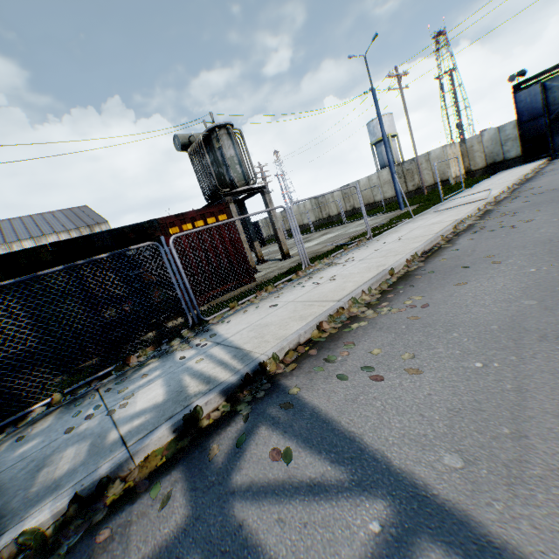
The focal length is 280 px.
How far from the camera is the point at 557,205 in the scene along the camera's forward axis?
7.40 metres

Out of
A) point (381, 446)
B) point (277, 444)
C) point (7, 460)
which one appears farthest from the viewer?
point (7, 460)

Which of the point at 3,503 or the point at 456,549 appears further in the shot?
the point at 3,503

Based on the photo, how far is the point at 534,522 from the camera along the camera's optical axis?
143 centimetres

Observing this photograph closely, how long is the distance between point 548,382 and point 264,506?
2.40 metres

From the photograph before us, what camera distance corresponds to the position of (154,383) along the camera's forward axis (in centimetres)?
427

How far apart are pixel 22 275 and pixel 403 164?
94.8ft

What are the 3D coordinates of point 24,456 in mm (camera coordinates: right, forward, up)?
(-3115, 3420, -2164)

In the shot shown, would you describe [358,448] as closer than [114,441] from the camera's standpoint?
Yes

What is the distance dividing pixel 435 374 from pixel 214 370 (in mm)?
2792

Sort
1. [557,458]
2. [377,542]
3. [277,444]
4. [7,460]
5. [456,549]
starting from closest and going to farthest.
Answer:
[456,549], [377,542], [557,458], [277,444], [7,460]

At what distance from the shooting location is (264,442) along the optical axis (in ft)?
8.55

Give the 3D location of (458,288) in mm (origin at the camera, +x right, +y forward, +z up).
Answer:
(2857, 4449, -146)

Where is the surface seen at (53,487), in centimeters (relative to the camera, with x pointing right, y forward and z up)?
(-214, 265, -198)

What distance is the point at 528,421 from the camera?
1.96 m

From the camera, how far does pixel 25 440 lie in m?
3.83

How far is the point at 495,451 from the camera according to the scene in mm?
1842

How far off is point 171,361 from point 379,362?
3.58m

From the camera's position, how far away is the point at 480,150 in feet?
80.9

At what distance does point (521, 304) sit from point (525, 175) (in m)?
17.3

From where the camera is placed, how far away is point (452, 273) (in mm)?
5168

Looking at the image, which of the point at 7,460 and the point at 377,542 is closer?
the point at 377,542

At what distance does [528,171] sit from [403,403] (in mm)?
20790
